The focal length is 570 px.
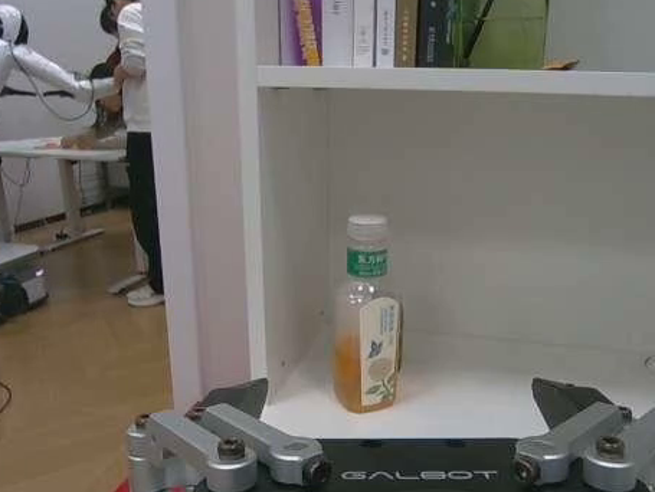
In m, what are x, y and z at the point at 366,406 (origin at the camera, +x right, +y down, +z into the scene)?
(0.041, 0.168, 0.586)

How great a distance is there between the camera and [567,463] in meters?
0.131

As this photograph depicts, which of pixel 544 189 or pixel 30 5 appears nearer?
pixel 544 189

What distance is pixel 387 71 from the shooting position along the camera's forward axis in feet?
1.593

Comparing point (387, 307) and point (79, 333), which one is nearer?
point (387, 307)

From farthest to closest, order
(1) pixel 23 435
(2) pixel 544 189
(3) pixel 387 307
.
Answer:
(1) pixel 23 435 → (2) pixel 544 189 → (3) pixel 387 307

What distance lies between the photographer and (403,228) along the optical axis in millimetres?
761

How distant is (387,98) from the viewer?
723 millimetres

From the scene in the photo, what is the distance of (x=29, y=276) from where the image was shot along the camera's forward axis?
2883mm

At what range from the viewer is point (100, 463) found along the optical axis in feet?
5.643

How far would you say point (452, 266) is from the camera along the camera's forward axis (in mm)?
756

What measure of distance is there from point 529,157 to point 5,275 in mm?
2698

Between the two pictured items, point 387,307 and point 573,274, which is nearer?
point 387,307

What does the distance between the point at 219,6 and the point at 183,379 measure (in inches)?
21.94

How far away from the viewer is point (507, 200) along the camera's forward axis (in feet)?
2.344

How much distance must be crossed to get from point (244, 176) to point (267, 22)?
0.143 meters

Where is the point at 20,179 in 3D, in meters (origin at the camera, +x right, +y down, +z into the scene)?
(-2.203, -0.481, 4.262)

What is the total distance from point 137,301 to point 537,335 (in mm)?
2569

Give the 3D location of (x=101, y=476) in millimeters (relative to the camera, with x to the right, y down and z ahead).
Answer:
(-648, 667, 1661)

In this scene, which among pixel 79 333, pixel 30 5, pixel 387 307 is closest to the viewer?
pixel 387 307

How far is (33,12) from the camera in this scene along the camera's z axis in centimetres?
434.6

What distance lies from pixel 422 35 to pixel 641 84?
0.194 metres

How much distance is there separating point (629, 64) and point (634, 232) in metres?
0.203
